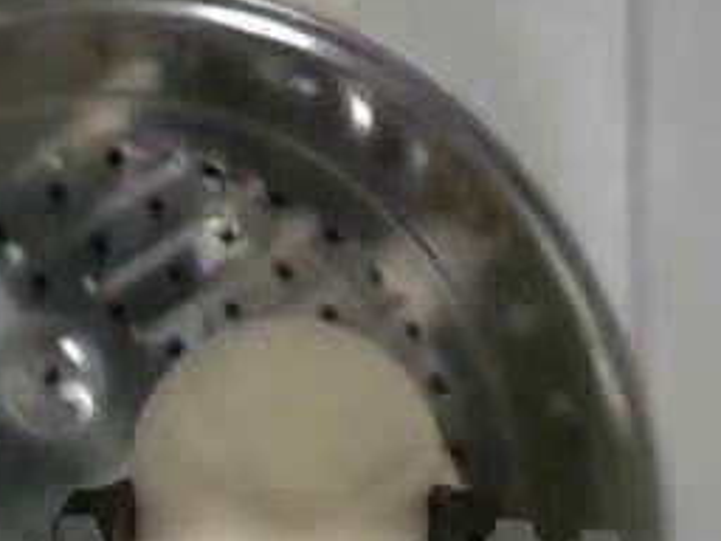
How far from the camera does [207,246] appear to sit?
32.2 centimetres

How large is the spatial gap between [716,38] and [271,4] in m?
0.445

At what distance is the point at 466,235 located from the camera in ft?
1.032

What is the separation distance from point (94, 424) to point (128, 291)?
0.152 ft

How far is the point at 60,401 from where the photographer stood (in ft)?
0.959

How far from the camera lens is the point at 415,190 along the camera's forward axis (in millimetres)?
319

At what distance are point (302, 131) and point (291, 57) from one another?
0.127ft

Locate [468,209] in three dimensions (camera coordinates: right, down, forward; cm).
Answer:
(3.4, -1.9, 30.7)

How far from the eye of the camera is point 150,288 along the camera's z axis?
311 millimetres

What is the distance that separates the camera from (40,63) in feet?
0.903

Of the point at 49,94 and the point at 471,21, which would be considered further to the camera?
the point at 471,21

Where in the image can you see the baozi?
(291, 426)

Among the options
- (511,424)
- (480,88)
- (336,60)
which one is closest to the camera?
(336,60)

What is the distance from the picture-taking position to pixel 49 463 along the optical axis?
28.6cm

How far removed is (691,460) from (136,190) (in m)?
0.381

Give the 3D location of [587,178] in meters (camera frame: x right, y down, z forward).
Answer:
(0.133, -0.055, 0.578)

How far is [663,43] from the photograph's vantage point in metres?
0.615
